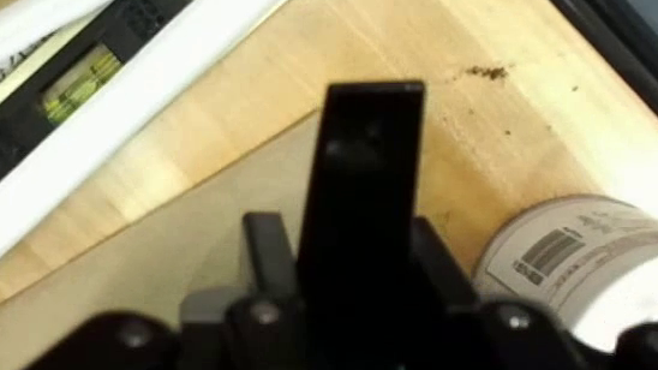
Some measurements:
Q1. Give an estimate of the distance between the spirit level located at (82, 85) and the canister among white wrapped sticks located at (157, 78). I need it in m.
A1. approximately 0.029 metres

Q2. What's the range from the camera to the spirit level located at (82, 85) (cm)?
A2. approximately 28.0 centimetres

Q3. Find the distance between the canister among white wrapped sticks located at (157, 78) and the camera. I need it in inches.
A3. approximately 10.6 inches

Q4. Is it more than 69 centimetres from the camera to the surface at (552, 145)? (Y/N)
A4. N

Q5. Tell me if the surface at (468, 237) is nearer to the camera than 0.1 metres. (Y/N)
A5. N

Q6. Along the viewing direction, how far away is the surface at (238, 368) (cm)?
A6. approximately 11.3 centimetres

